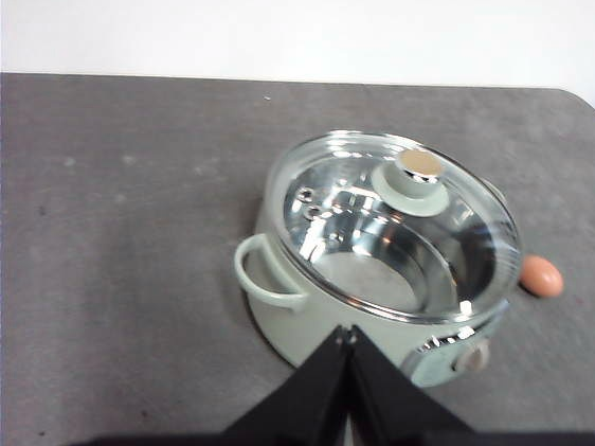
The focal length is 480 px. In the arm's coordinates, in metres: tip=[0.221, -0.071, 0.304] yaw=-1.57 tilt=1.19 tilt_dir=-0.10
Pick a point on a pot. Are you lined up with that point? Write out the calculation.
Pot: pixel (318, 313)
Going straight down, the gripper lands: below the picture
Error right in the picture ≈ 0.020 m
Error up in the picture ≈ 0.152 m
Picture right, in the arm's axes = (cos(yaw), sin(yaw)) = (cos(-1.57), sin(-1.57)) = (0.001, -1.000)
Picture up, in the arm's axes = (-sin(yaw), cos(yaw)) = (1.000, 0.001)
Move = error right * picture right + error up * picture up = 0.020 * (0.001, -1.000) + 0.152 * (1.000, 0.001) = (0.152, -0.020) m
Target = tip + move = (0.221, -0.071) + (0.152, -0.020) = (0.373, -0.091) m
Length of the move = sqrt(0.152^2 + (-0.020)^2) = 0.153 m
Lined up (within 0.02 m)? 0.153 >= 0.02, so no
